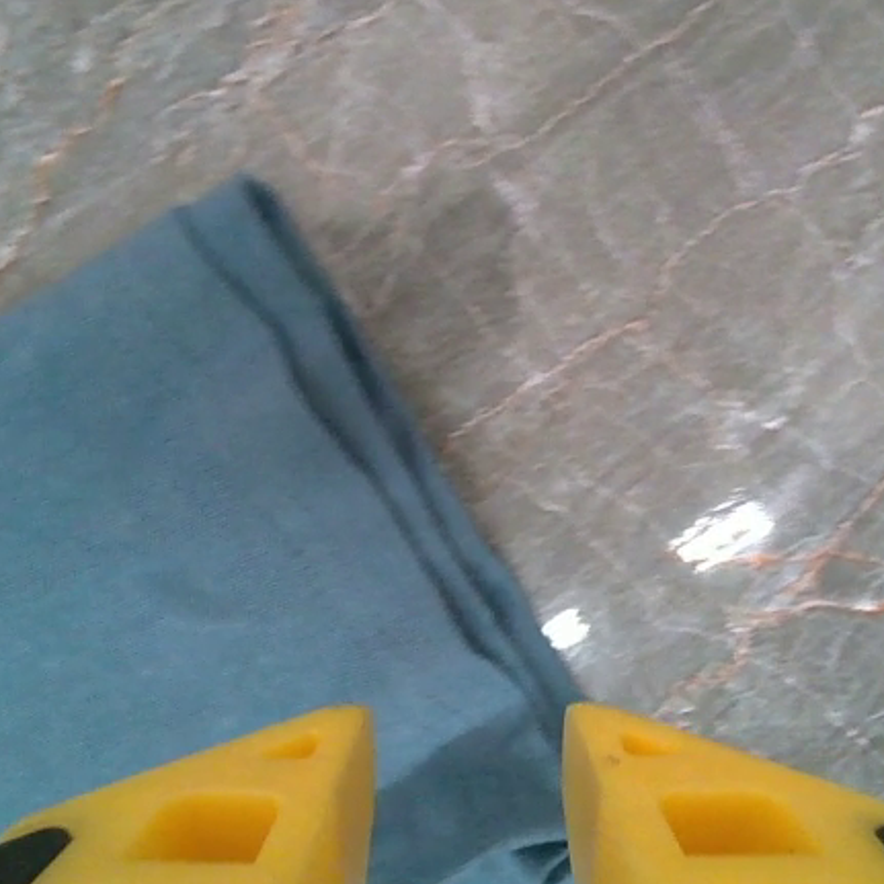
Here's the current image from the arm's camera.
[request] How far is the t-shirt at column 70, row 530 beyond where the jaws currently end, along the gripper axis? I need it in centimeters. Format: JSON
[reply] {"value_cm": 5.0}
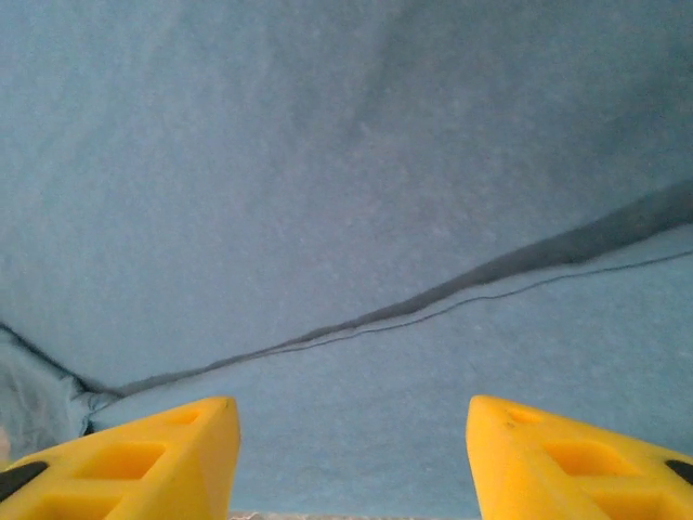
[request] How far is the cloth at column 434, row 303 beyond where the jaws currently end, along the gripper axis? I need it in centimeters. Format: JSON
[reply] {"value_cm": 7.7}
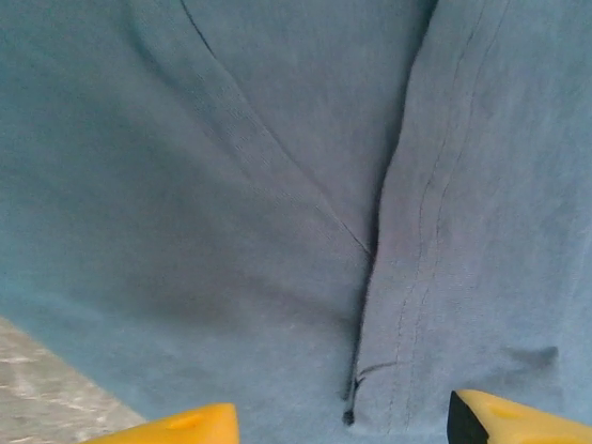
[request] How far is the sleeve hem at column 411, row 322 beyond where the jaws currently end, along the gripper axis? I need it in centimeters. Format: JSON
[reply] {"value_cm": 4.9}
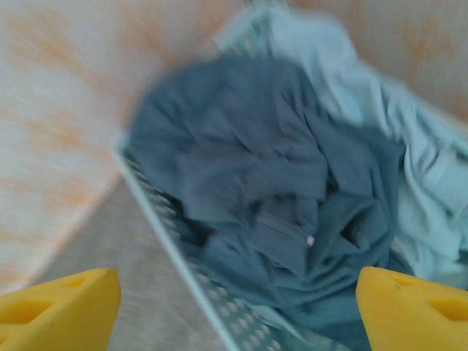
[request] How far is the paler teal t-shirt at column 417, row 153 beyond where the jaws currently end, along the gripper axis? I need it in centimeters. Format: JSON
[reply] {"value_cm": 10.5}
